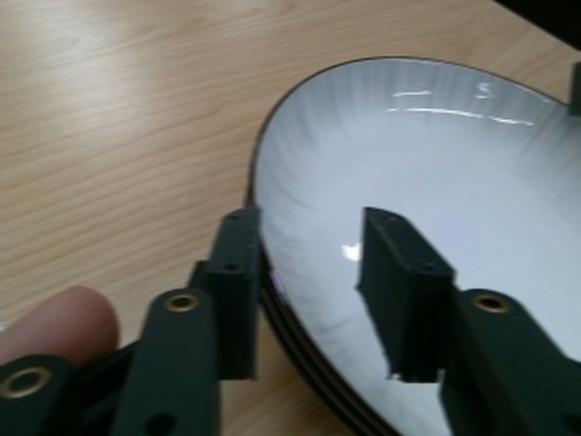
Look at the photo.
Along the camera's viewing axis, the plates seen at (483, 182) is 0.198 m out.
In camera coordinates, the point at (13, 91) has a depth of 0.200 m.
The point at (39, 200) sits 0.164 m from the camera.
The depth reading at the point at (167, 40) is 0.253 m.
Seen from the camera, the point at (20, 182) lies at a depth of 0.168 m.
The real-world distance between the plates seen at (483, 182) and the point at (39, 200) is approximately 0.206 m.
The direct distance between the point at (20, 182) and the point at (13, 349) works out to 0.135 m.
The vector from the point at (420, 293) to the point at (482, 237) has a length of 0.129 m.
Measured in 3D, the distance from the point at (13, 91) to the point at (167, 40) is 0.097 m.
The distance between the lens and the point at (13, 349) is 0.061 m.
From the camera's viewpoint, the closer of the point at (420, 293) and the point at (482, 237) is the point at (420, 293).
